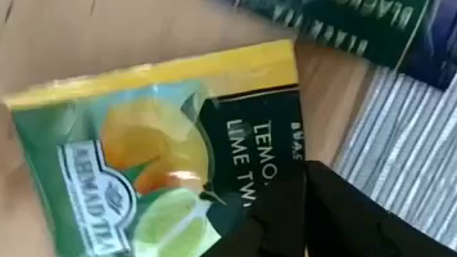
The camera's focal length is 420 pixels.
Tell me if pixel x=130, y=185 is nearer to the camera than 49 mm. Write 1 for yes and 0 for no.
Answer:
0
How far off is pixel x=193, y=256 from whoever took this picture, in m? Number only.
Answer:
0.117
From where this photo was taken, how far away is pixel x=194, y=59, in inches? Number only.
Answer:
4.1
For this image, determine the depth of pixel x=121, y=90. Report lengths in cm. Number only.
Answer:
10.8
